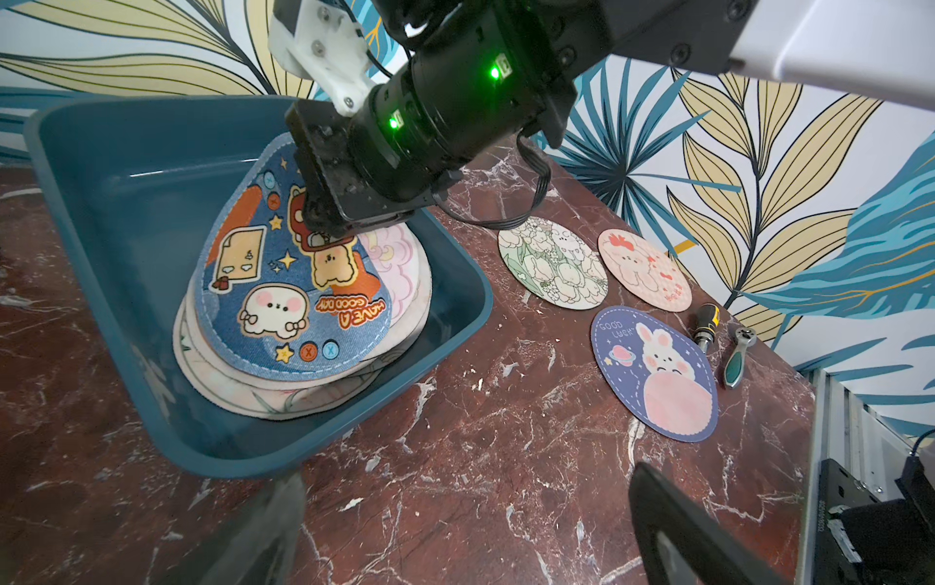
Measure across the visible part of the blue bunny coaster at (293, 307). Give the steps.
Real size ≈ 15.5 cm
Opposite edges: (226, 205), (338, 373)
Apparent size = √((338 - 226)² + (373 - 205)²) = 202 px
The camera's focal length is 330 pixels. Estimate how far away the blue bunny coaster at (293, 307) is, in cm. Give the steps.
Distance from the camera = focal length × real size / apparent size = 330 × 15.5 / 202 = 25.3 cm
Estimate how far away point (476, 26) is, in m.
0.14
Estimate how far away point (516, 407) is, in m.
0.32
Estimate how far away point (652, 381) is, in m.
0.41
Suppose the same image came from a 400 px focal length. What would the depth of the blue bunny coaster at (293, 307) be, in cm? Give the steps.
Distance from the camera = focal length × real size / apparent size = 400 × 15.5 / 202 = 30.7 cm
